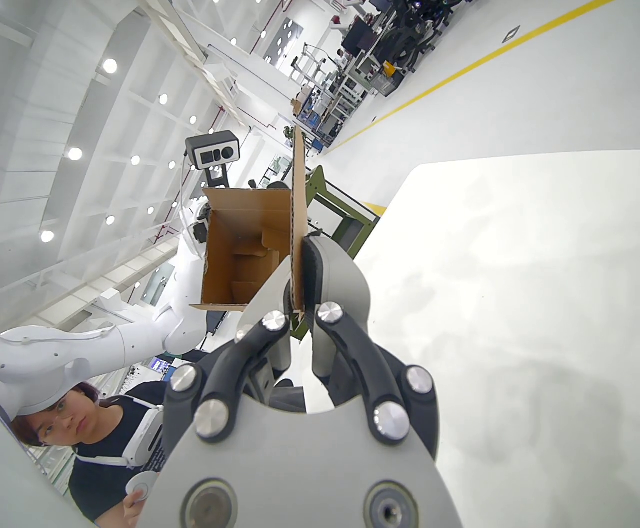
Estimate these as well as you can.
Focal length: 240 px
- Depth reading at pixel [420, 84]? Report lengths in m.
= 1.92
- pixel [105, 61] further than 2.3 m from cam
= yes
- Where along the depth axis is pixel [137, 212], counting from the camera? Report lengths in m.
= 4.89
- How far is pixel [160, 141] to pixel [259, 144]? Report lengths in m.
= 1.92
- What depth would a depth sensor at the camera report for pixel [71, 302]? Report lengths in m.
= 3.89
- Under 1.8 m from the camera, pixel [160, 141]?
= no
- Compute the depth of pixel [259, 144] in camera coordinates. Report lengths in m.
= 4.86
